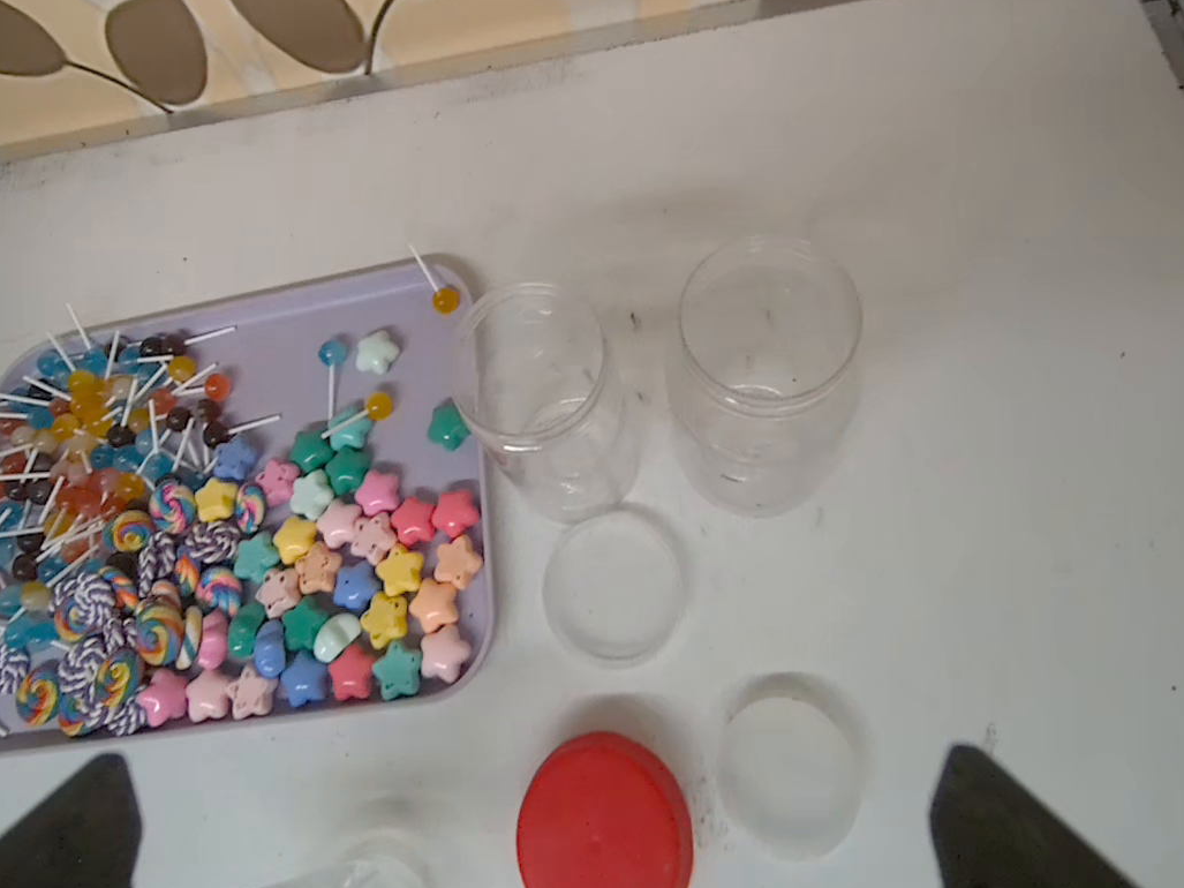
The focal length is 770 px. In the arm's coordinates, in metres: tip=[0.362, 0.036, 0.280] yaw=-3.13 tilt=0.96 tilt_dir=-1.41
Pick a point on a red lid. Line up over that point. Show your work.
Red lid: pixel (603, 838)
Spot straight below the gripper: (648, 797)
Error right in the picture ~ -0.018 m
Error up in the picture ~ -0.014 m
Picture right, in the arm's axes = (cos(yaw), sin(yaw)) = (cos(-3.13), sin(-3.13)) = (-1.000, -0.012)
Picture up, in the arm's axes = (-sin(yaw), cos(yaw)) = (0.012, -1.000)
Move = error right * picture right + error up * picture up = -0.018 * (-1.000, -0.012) + (-0.014) * (0.012, -1.000) = (0.018, 0.014) m
New position = tip + move = (0.362, 0.036) + (0.018, 0.014) = (0.380, 0.050) m
Distance to move = sqrt(0.018**2 + 0.014**2) = 0.023 m
Lined up before moving (within 0.02 m)? 0.023 >= 0.02, so no
